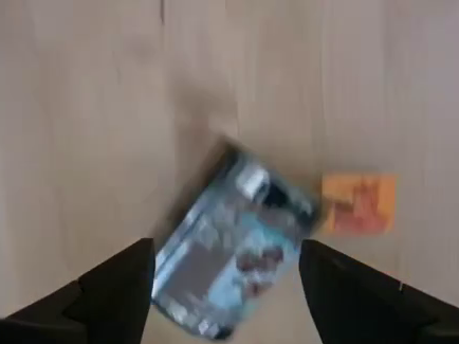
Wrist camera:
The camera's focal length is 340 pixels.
Prompt: Would moving the gripper 0.17 meters in its pointing direction leave it still before the orange tag?
Options: Yes | No
Response: No

Prompt: For this image, determine the depth of the silvery candle stick holder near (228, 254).
Options: 0.20 meters | 0.13 meters
Response: 0.20 meters

Prompt: Before approaching the silvery candle stick holder, how far must I move horizontally and vertically to be lined up?
Options: right 0.01 meters, then up 0.04 meters | right 0.01 meters, then down 0.04 meters
Response: right 0.01 meters, then down 0.04 meters

Prompt: The orange tag right of the gripper?
Options: No | Yes
Response: Yes

